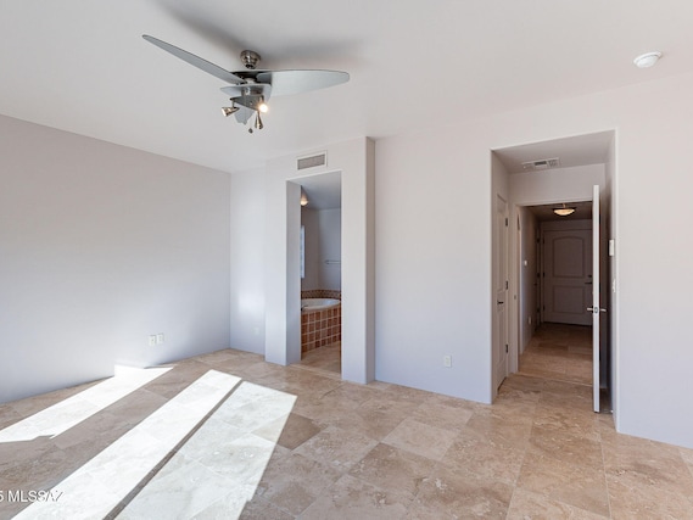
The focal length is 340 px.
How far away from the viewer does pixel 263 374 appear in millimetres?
4045

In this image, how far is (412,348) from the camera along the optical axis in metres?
3.61

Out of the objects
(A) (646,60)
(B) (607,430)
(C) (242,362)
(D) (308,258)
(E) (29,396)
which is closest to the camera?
(A) (646,60)

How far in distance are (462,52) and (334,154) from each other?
1928mm

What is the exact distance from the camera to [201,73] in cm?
249

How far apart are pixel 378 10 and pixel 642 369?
121 inches

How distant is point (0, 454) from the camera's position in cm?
238

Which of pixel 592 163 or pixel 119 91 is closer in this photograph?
pixel 119 91

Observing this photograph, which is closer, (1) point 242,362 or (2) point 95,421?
(2) point 95,421

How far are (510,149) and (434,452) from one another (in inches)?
104

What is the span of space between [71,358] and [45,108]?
8.07 ft

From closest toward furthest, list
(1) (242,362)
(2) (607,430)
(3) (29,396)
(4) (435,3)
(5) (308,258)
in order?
(4) (435,3), (2) (607,430), (3) (29,396), (1) (242,362), (5) (308,258)

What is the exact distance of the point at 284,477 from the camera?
6.94 feet

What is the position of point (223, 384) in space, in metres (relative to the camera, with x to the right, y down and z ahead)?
(-1.32, 1.34, 3.72)

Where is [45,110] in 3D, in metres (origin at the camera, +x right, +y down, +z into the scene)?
(-2.70, -1.34, 3.11)

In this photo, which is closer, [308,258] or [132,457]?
[132,457]

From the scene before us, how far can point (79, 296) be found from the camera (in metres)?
3.72

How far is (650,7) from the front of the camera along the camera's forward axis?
70.6 inches

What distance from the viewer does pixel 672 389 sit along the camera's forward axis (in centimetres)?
249

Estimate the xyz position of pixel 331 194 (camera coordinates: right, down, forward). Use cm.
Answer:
(-22, -101, 532)

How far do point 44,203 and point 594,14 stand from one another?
471 cm

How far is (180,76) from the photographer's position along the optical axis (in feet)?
8.28

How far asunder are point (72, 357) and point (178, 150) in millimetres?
2586
